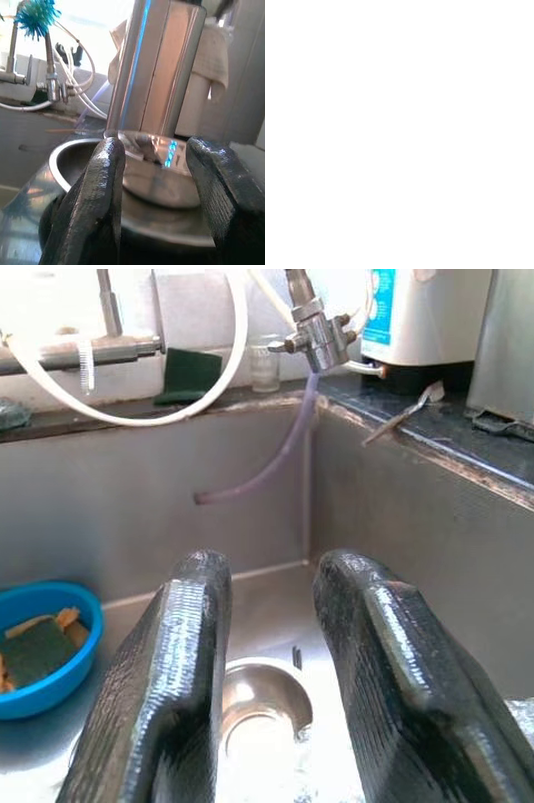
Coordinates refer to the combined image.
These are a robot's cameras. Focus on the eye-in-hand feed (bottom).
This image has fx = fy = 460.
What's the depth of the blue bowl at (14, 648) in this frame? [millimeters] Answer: Estimated at 451 mm.
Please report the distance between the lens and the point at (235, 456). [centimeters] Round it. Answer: Maybe 50 cm.
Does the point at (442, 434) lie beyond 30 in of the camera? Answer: no
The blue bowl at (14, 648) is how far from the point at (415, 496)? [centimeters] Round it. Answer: 42 cm
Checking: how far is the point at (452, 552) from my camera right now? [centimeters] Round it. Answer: About 33 cm from the camera.
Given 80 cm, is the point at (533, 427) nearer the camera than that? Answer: yes
